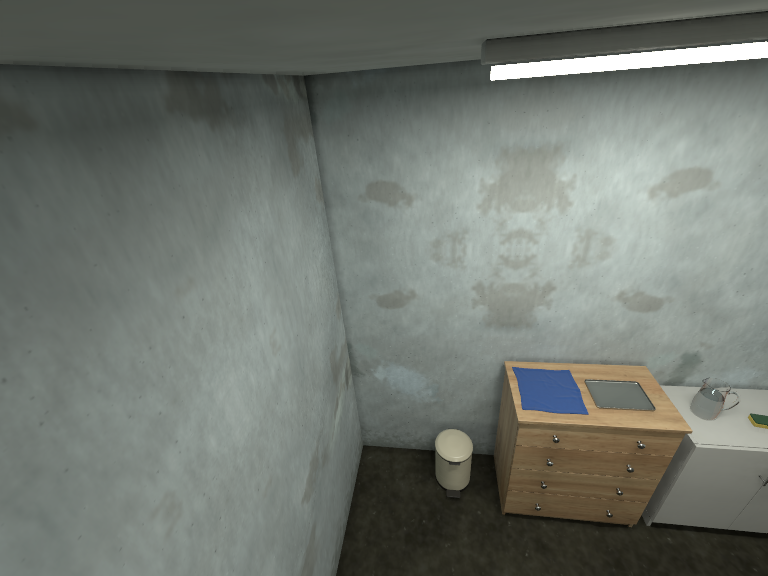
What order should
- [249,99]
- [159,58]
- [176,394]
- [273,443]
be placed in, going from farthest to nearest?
[273,443], [249,99], [176,394], [159,58]

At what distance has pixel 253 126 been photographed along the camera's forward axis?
1.13 metres

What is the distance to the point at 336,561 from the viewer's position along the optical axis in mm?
2086

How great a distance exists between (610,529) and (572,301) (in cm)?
149.7

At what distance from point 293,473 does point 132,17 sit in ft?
5.06

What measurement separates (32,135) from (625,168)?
75.94 inches

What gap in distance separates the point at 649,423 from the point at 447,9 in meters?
2.08

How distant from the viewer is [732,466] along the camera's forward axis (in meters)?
1.80

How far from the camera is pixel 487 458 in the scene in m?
2.64

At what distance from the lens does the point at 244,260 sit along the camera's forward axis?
3.545ft

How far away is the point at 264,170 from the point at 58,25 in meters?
0.94

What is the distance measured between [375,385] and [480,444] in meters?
0.94

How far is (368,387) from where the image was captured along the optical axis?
2478 millimetres

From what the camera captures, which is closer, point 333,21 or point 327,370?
point 333,21

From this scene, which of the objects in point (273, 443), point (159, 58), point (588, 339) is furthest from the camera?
point (588, 339)

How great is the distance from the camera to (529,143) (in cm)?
156.1

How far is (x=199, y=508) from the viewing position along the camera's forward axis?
2.892 feet

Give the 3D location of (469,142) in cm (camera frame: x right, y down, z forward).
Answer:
(38.8, -66.1, 159.2)

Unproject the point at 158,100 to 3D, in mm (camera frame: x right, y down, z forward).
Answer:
(-480, -399, 746)

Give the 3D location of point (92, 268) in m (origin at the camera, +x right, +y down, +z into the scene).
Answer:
(-0.504, -0.034, 0.606)

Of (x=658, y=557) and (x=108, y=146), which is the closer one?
(x=108, y=146)

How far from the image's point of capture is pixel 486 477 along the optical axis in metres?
2.52

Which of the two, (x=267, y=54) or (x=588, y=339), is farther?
(x=588, y=339)
